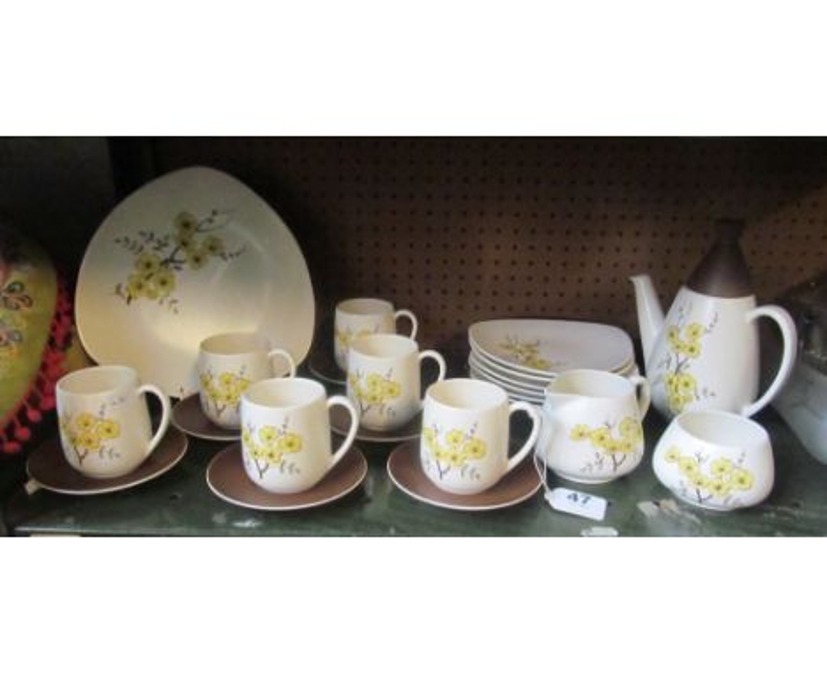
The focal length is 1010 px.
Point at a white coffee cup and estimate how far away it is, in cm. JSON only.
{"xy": [470, 435], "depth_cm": 88.6}
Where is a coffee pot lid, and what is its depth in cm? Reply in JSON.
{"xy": [723, 264], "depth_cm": 97.4}
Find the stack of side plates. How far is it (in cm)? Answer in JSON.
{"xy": [543, 352], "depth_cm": 111.2}
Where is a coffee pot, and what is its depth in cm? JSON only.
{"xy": [711, 336], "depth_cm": 97.3}
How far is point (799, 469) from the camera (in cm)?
96.5
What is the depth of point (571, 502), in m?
0.91
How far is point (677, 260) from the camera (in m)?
1.13
